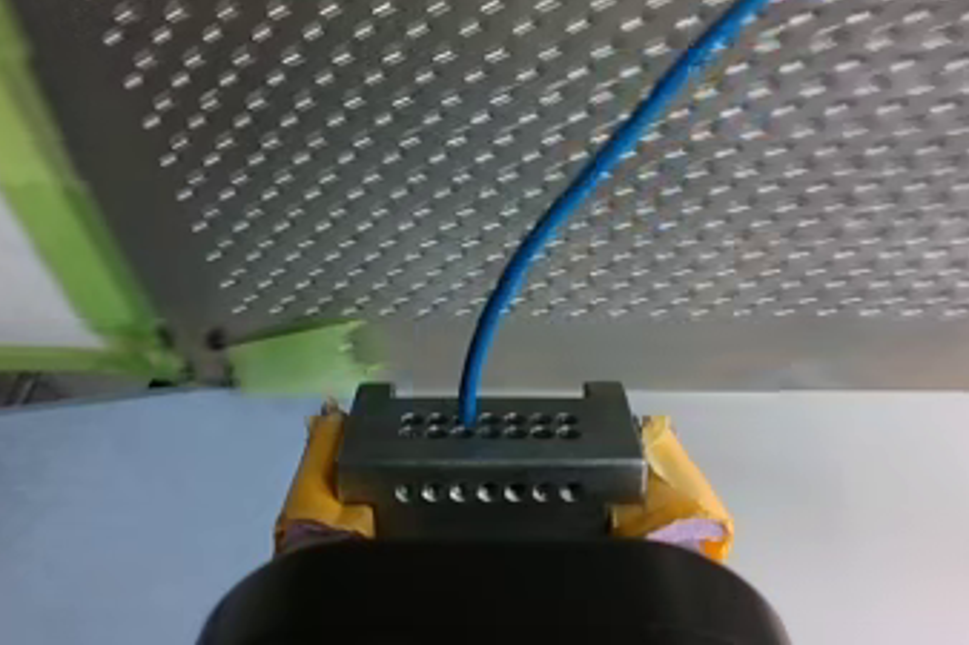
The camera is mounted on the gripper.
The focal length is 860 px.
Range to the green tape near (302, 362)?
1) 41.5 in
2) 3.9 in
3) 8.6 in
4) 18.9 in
4
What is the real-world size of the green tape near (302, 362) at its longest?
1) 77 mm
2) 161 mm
1
